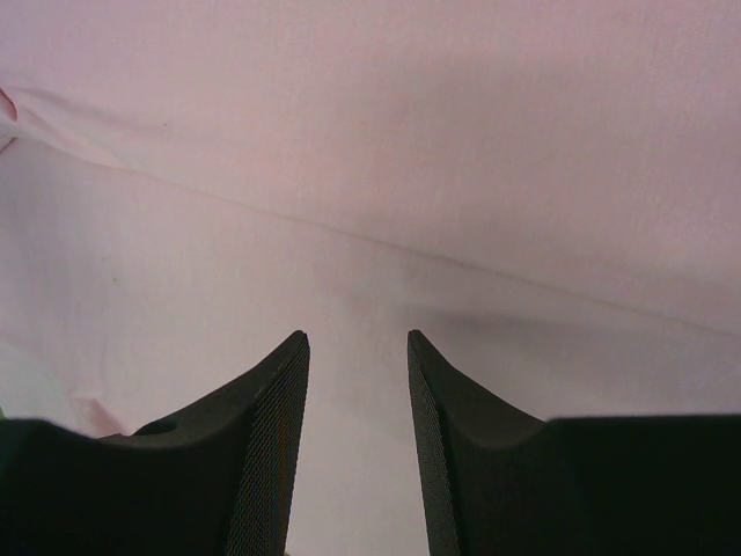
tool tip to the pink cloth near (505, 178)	7.4 cm
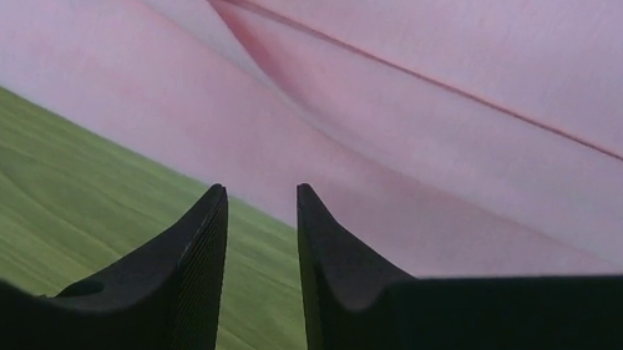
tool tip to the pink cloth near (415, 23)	8.7 cm
